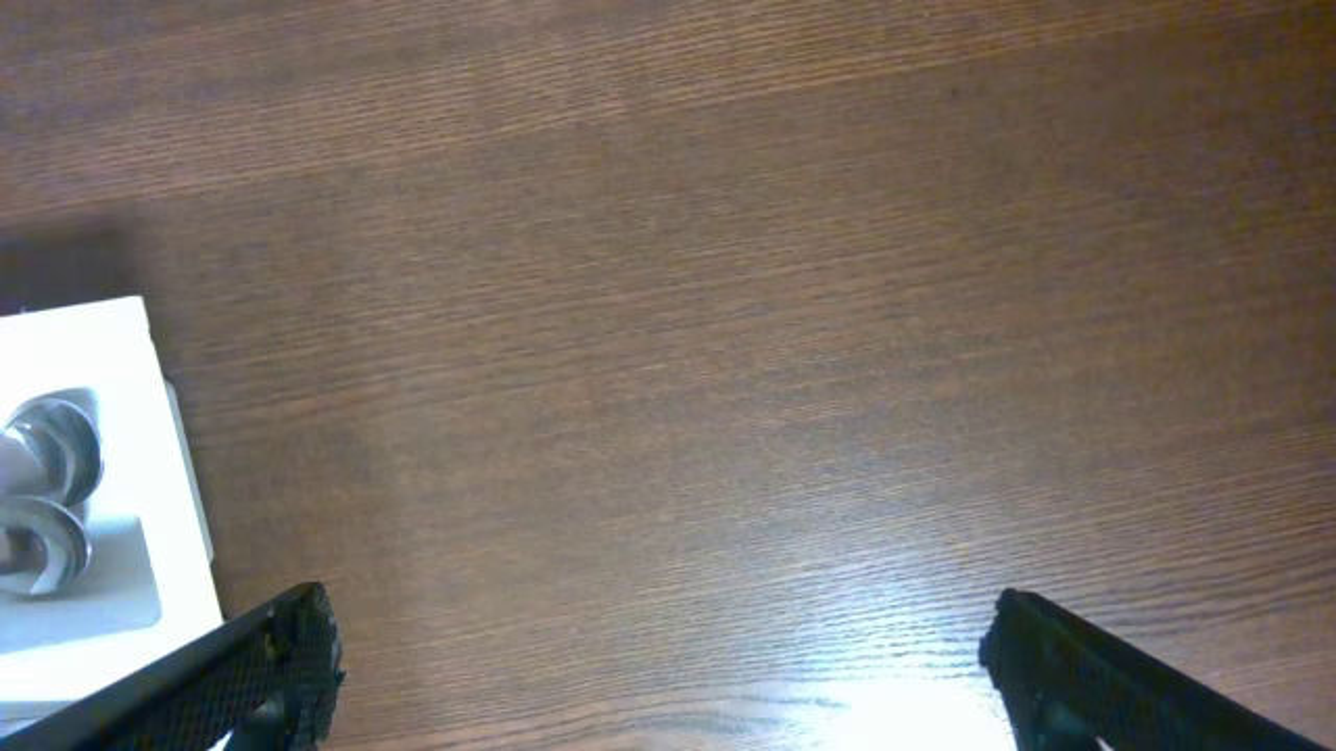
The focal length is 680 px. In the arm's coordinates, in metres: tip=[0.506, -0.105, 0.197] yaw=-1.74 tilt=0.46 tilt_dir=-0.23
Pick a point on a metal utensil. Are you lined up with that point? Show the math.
Metal utensil: pixel (44, 535)
Where the gripper would land: (650, 466)
Error right in the picture ≈ -0.223 m
Error up in the picture ≈ -0.023 m
Picture right, in the arm's axes = (cos(yaw), sin(yaw)) = (cos(-1.74), sin(-1.74)) = (-0.168, -0.986)
Picture up, in the arm's axes = (-sin(yaw), cos(yaw)) = (0.986, -0.168)
Move = error right · picture right + error up · picture up = -0.223 · (-0.168, -0.986) + (-0.023) · (0.986, -0.168) = (0.015, 0.224) m
Target = tip + move = (0.506, -0.105) + (0.015, 0.224) = (0.521, 0.119) m
Distance to move = √(0.015² + 0.224²) = 0.225 m
Lined up (within 0.02 m)? 0.225 ≥ 0.02, so no
